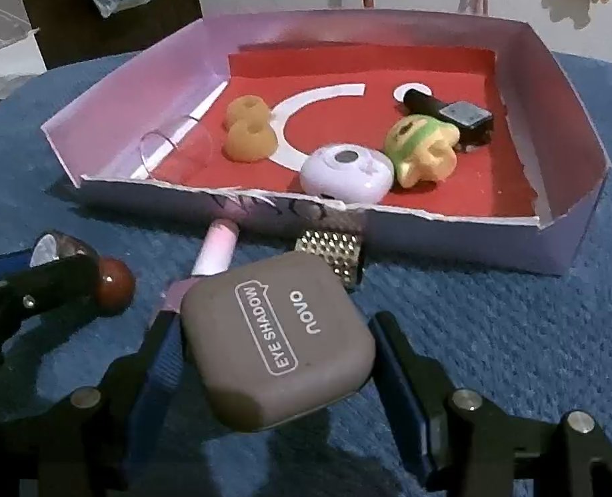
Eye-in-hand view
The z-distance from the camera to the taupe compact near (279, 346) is 104mm.
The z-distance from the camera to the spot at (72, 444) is 62mm.
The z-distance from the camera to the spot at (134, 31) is 1077mm.
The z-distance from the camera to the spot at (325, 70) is 355mm.
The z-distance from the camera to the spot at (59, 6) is 768mm.
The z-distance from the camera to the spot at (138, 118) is 303mm.
